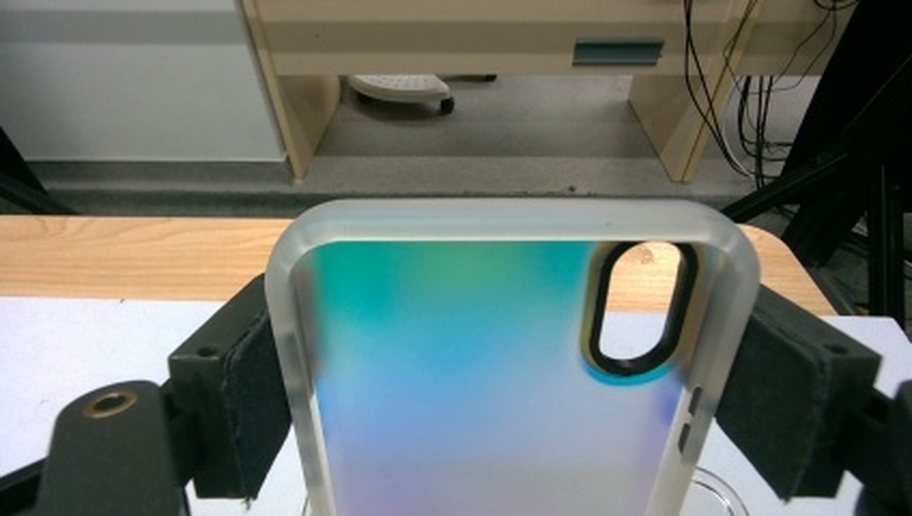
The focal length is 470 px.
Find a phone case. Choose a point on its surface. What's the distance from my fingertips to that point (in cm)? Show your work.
Where the fingertips would meet: at (491, 284), depth: about 11.2 cm
Phone case: at (469, 413), depth: about 8.0 cm
Forward = object depth - fingertip depth = 8.0 - 11.2 = -3.2 cm
Right of the fingertips: about -0.6 cm
Down from the fingertips: about 2.0 cm
Straight-line distance = sqrt(forward^2 + right^2 + down^2) = sqrt((-3.2)^2 + (-0.6)^2 + 2.0^2) = 3.8 cm
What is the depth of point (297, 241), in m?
0.06
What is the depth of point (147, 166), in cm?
143.1
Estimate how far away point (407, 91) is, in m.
1.66
